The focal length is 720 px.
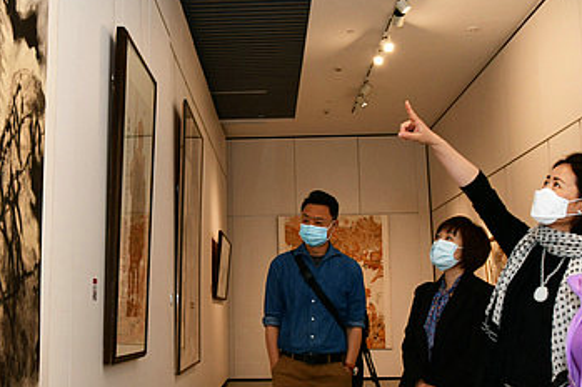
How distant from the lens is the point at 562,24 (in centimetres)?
744

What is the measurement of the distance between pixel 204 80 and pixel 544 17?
411 cm

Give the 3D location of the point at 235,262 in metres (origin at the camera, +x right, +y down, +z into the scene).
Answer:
(-1.03, 1.27, 13.15)

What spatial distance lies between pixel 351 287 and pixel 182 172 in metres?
3.02

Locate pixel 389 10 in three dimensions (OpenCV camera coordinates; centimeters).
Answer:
(105, -199, 815)

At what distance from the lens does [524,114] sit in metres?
8.51

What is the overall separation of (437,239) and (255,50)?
595 cm

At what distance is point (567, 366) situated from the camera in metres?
2.17

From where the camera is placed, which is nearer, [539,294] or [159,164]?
[539,294]

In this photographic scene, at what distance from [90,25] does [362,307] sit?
6.85ft

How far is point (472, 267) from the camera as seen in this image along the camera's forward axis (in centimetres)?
341

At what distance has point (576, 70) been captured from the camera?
7.16 metres

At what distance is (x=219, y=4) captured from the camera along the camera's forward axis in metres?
7.53

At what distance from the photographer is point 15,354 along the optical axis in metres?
2.31

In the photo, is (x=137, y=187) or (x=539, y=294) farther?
(x=137, y=187)

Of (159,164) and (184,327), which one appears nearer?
(159,164)

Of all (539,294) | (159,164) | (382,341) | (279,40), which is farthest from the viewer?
(382,341)

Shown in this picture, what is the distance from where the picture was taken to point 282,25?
27.5 feet

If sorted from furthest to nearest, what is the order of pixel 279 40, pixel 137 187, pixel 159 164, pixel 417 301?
pixel 279 40 > pixel 159 164 > pixel 137 187 > pixel 417 301

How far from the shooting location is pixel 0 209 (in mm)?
2189

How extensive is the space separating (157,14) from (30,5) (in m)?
3.32

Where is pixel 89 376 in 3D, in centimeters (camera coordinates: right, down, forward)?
(-97, 88, 337)

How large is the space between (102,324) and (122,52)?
1.48 m
